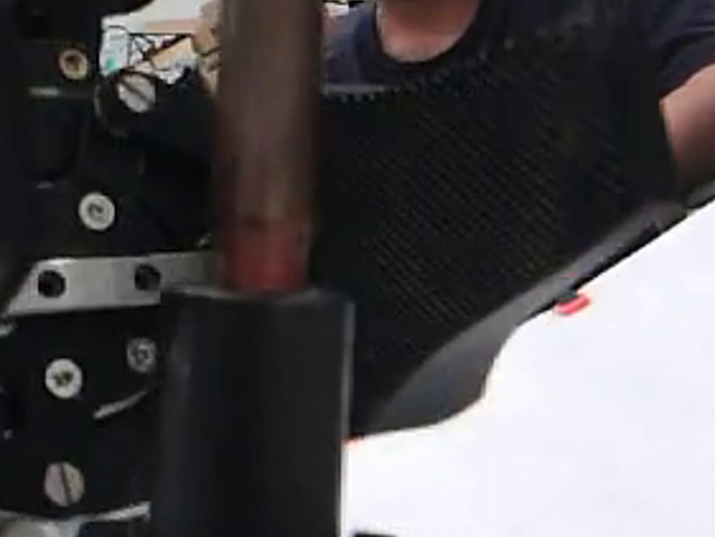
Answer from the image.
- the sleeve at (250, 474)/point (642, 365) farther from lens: point (642, 365)
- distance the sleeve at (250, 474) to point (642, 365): 21.6 inches
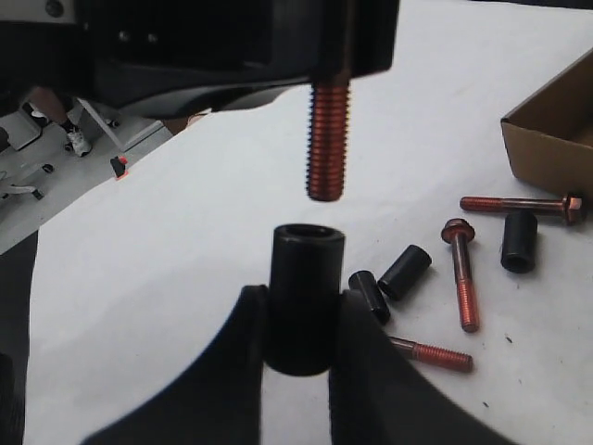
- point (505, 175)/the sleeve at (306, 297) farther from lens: point (505, 175)
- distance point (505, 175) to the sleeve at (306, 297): 10.4 inches
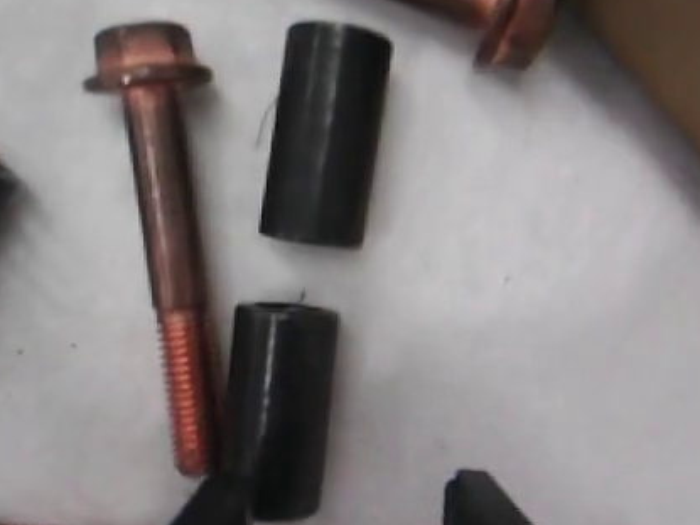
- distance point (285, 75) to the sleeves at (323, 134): 0.5 inches
